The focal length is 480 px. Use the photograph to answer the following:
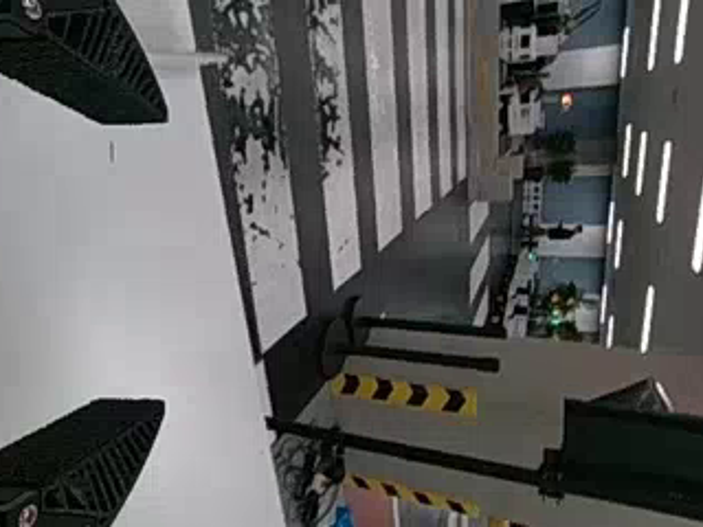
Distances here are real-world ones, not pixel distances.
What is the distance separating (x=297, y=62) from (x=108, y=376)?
2.02m

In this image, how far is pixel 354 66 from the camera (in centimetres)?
275.2

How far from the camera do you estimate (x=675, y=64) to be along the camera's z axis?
6.93 m

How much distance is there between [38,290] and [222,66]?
1.52 meters

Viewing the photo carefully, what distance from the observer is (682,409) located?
7.236 feet

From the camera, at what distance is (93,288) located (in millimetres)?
409

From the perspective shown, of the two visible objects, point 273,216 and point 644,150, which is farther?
point 644,150

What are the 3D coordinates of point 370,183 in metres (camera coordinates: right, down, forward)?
(0.119, -0.515, 3.064)

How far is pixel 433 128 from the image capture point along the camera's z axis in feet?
14.93

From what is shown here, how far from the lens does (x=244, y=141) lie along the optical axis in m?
1.83

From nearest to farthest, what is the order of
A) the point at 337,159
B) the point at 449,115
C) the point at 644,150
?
the point at 337,159 < the point at 449,115 < the point at 644,150

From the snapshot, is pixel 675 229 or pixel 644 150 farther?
pixel 644 150

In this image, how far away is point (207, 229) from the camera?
54.2 cm

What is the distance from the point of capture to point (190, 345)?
0.52 meters

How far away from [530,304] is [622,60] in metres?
7.23

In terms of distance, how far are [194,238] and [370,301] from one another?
8.789ft

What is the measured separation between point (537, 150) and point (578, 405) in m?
13.20

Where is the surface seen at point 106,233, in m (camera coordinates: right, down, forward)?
(-0.218, -0.026, 0.419)

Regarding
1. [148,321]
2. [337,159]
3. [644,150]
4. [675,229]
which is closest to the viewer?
[148,321]

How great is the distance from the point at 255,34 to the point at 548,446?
7.334 ft

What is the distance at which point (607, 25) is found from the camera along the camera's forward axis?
40.053ft

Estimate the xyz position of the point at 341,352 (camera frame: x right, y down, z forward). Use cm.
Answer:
(-5.4, 48.3, 258.7)

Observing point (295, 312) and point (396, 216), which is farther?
point (396, 216)
